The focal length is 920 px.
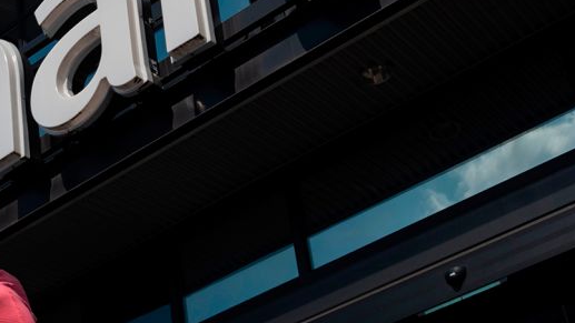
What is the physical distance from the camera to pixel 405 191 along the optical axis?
5.88m

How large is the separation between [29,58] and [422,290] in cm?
507

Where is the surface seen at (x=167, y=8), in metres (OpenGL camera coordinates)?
(-0.77, 0.98, -6.06)

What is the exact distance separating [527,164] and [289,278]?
1746 millimetres

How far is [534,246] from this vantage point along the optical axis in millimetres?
5236

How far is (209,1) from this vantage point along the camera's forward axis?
6.06 m

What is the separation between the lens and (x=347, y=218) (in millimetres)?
6074

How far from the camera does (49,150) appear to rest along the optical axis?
258 inches

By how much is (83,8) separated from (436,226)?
3.05m

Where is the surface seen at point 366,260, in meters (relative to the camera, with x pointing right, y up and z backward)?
(0.50, -0.63, -5.81)

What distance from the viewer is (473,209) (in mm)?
5513

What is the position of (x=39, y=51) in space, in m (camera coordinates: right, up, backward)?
(-2.35, 1.03, -8.92)

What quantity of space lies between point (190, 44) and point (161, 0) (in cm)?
52

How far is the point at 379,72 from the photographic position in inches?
224

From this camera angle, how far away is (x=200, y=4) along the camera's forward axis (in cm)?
592

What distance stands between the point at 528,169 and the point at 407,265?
3.06 ft

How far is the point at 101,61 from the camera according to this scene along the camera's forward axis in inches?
246

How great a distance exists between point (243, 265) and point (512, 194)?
2.01 metres
